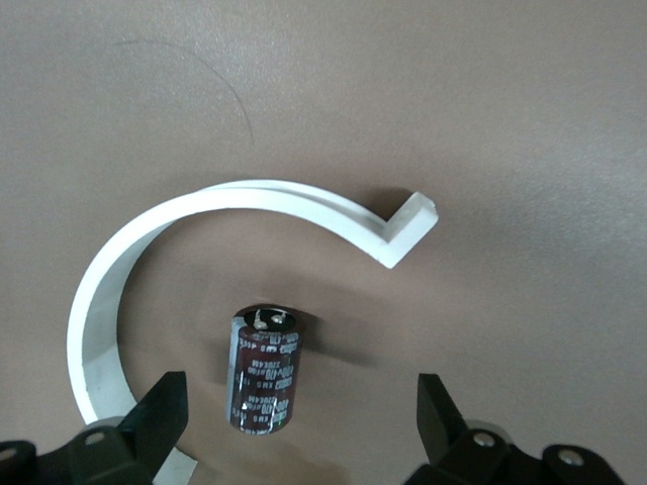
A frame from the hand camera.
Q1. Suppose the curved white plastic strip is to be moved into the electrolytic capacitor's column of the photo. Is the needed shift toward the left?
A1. no

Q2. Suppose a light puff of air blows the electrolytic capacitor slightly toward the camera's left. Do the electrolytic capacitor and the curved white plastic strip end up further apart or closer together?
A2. closer together

